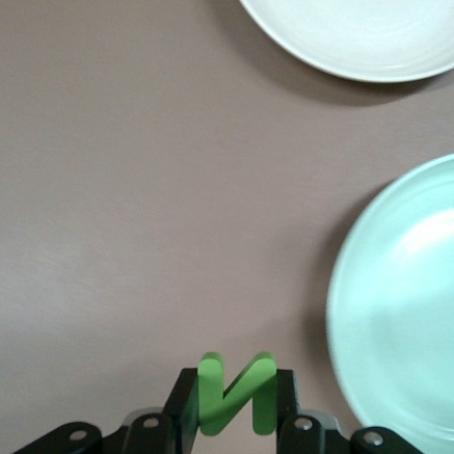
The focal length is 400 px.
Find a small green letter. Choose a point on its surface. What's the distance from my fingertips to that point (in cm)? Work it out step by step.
Where the fingertips would meet: at (236, 404), depth ≈ 16.4 cm
Small green letter: at (255, 383), depth ≈ 14.7 cm
Ahead = object depth - fingertip depth = 14.7 - 16.4 = -1.7 cm
Right of the fingertips ≈ 0.8 cm
Down from the fingertips ≈ -1.4 cm
Distance = √(ahead² + right² + down²) = √((-1.7)² + 0.8² + (-1.4)²) = 2.3 cm
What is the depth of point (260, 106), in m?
0.254
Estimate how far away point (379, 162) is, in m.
0.257
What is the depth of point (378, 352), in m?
0.250
